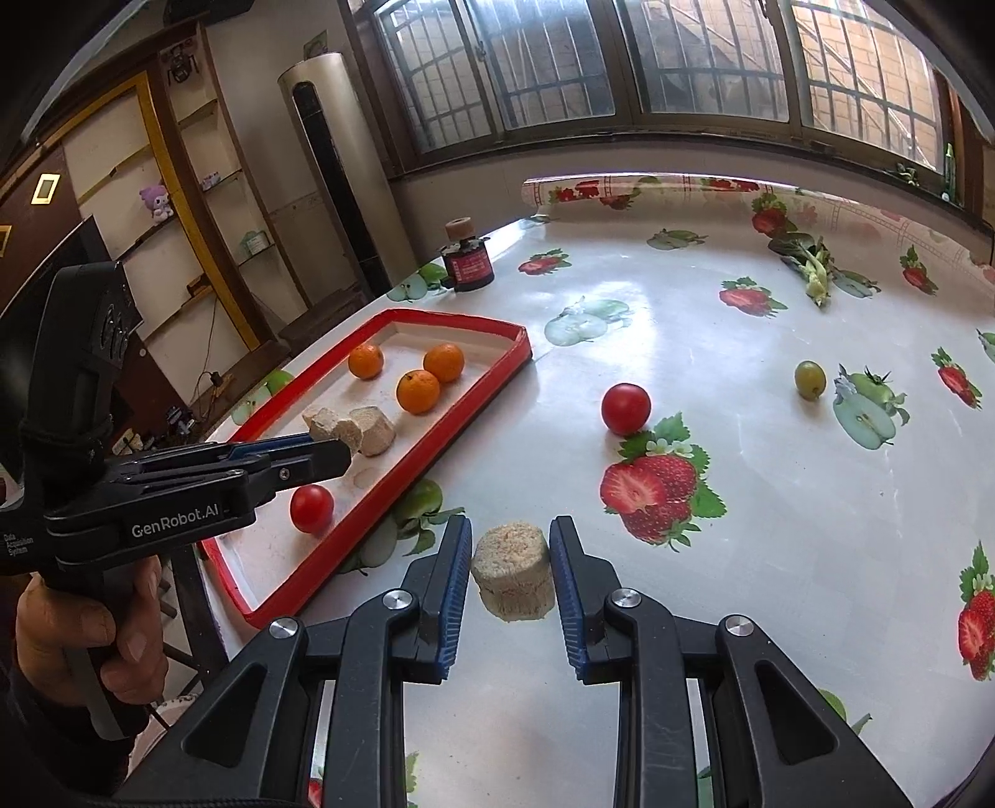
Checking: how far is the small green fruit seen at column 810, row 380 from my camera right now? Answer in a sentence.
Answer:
The small green fruit seen at column 810, row 380 has a depth from the camera of 20.7 centimeters.
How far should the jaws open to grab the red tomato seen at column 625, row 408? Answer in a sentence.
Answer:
The true width of the red tomato seen at column 625, row 408 is 3.3 centimeters.
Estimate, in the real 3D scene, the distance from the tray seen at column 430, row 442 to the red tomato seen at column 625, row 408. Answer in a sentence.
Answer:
The vector from the tray seen at column 430, row 442 to the red tomato seen at column 625, row 408 has a length of 12.7 centimeters.
